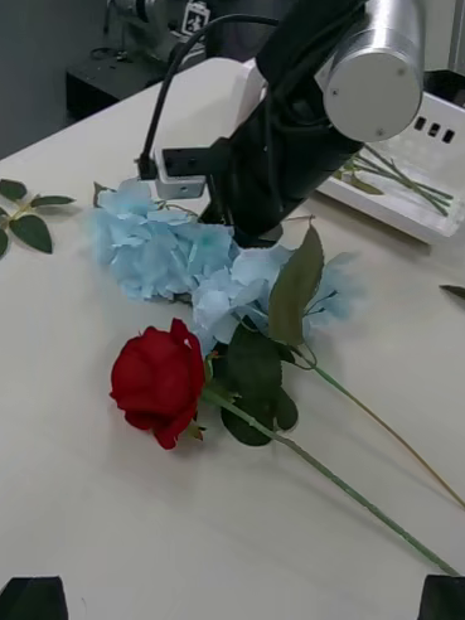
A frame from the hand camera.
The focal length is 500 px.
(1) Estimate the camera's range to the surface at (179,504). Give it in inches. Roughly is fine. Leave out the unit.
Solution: 14
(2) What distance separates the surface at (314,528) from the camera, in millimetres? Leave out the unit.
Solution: 352
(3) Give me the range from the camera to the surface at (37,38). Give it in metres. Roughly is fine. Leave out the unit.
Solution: 2.87
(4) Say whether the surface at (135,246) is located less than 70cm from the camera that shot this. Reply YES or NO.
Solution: YES
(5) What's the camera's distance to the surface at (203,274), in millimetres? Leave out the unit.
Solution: 463
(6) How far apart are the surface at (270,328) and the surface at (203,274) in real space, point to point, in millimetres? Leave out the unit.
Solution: 104
